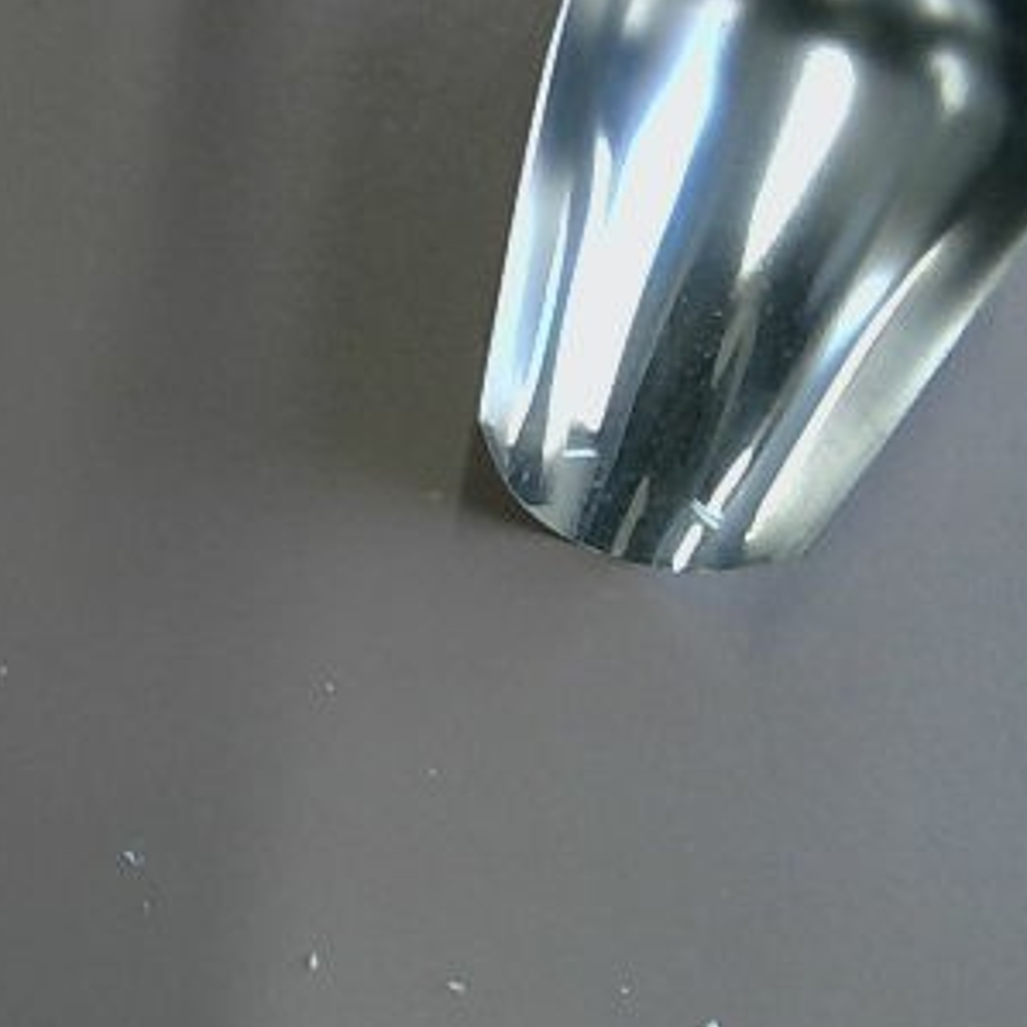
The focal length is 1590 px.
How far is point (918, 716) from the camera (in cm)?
31.8
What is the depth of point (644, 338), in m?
0.304
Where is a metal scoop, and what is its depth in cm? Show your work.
Location: (795, 163)
Edge pixels: (542, 68), (1025, 229)
Apparent span = √((1025 − 542)² + (229 − 68)²) = 509 px
Real span ≈ 9.2 cm
Depth = focal length × real span ÷ apparent span = 1590 × 9.2 ÷ 509 = 28.7 cm
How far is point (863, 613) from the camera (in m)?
0.319
